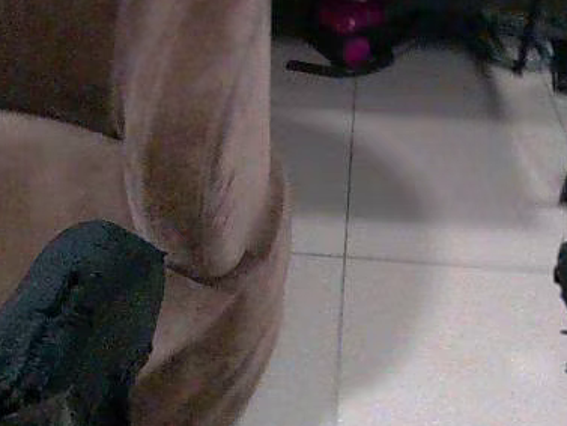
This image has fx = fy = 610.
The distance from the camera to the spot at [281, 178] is 872 millimetres.
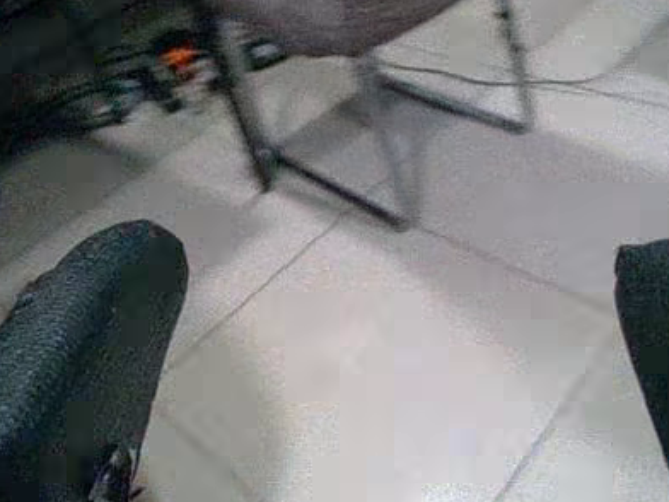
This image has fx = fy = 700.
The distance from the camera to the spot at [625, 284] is 103 millimetres.
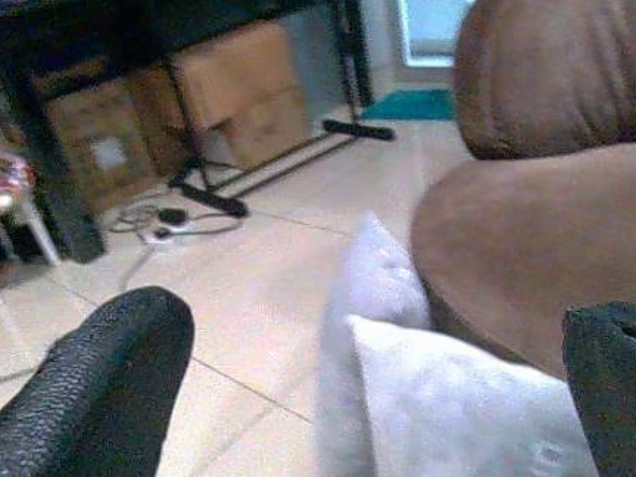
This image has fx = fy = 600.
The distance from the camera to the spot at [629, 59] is 842 millimetres.
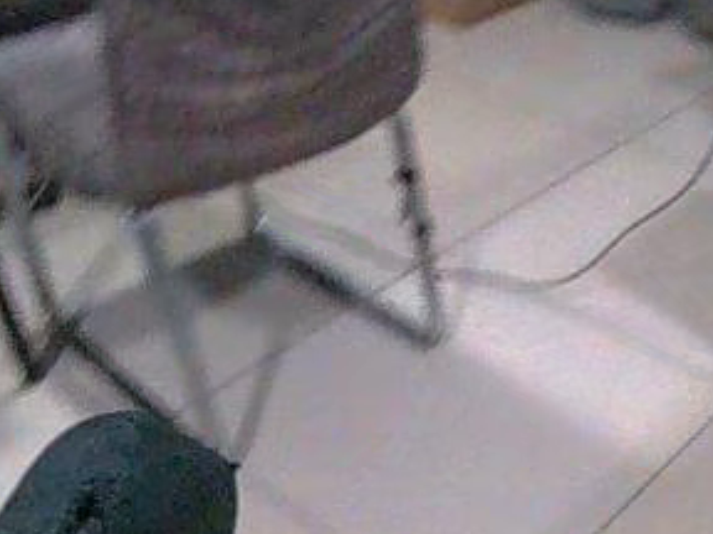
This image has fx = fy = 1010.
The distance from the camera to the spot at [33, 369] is 1407 millimetres.
